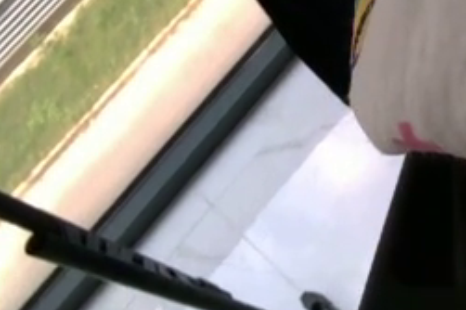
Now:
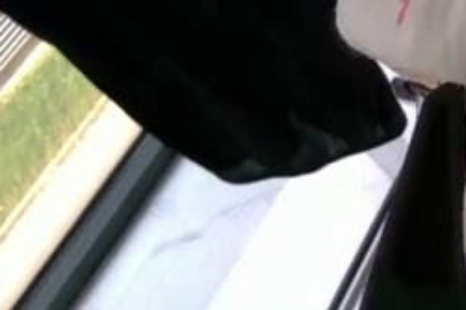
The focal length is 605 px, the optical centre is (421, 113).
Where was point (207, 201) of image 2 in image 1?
[310, 115]
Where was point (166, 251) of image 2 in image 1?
[270, 154]
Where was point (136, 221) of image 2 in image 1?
[244, 122]
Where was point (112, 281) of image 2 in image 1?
[218, 173]
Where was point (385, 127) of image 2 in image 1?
out of view
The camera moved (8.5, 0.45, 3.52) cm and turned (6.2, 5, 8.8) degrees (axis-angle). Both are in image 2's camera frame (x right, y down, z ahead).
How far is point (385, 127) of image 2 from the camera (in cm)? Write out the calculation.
Match in image 1: out of view, so can't triangulate
Estimated depth ≈ 74.7 cm
